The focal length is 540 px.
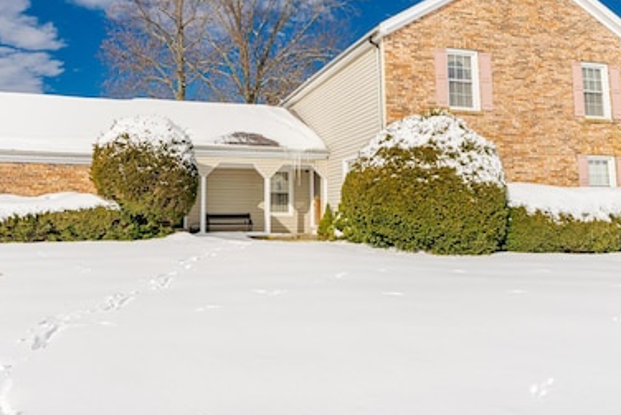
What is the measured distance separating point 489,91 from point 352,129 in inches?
138

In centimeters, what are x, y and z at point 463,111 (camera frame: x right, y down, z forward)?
(371, -237, 1341)

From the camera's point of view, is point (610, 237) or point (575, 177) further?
point (575, 177)

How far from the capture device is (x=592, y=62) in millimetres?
14853

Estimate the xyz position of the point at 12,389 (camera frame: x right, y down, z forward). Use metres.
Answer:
(-1.62, 0.99, 2.89)

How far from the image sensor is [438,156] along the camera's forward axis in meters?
9.39

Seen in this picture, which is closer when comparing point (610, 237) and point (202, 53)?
point (610, 237)

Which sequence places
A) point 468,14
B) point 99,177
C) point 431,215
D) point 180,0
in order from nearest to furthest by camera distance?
1. point 431,215
2. point 99,177
3. point 468,14
4. point 180,0

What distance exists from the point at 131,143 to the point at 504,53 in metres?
9.55

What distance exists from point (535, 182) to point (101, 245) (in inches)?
413

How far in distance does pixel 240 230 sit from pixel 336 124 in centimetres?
454

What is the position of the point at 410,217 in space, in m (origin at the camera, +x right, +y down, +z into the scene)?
(1.67, 0.14, 9.36)

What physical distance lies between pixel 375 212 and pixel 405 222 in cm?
59

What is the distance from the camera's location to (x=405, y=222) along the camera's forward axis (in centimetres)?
942

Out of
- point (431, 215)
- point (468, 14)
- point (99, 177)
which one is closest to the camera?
point (431, 215)

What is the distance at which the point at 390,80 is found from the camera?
42.4 feet

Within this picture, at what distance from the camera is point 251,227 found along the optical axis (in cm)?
1717

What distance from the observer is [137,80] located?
24209 millimetres

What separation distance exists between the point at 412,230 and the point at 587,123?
8.05 meters

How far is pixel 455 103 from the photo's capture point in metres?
13.6

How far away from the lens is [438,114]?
1043 cm

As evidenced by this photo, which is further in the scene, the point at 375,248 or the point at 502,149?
the point at 502,149

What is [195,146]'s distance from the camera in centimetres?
1471
